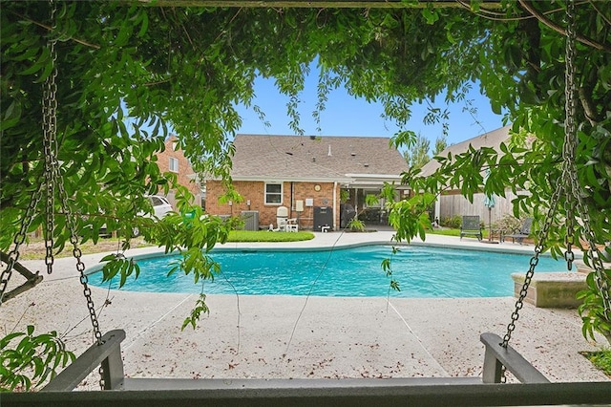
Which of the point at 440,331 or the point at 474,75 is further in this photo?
the point at 440,331

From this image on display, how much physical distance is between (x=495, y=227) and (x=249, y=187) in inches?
330

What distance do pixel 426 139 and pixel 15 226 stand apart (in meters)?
2.99

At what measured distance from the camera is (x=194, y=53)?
1.50 metres

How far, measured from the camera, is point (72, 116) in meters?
1.02

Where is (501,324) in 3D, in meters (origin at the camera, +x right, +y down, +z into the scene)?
(2.00, 1.23, 3.46)

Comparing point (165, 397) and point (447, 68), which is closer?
point (165, 397)

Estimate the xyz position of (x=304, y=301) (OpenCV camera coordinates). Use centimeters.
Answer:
(-2, 120, 418)

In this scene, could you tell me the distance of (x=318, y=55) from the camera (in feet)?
6.20

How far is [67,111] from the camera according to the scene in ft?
3.33

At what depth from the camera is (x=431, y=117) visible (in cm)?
215

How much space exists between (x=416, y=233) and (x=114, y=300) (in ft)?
13.5

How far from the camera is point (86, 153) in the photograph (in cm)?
106

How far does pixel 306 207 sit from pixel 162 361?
10.7 m

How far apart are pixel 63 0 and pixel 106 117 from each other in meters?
0.32

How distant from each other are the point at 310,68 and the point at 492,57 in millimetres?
1118

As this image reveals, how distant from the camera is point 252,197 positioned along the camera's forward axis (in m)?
12.8

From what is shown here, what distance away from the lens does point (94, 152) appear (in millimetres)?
1053

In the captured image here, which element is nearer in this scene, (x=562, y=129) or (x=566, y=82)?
(x=566, y=82)

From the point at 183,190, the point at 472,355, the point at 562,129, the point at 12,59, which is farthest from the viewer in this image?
the point at 472,355

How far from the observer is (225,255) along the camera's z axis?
8.43 meters

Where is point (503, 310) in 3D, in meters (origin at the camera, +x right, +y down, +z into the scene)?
(2.28, 1.24, 3.92)

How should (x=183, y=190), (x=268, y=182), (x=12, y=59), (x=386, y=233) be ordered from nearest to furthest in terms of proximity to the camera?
(x=12, y=59) < (x=183, y=190) < (x=386, y=233) < (x=268, y=182)
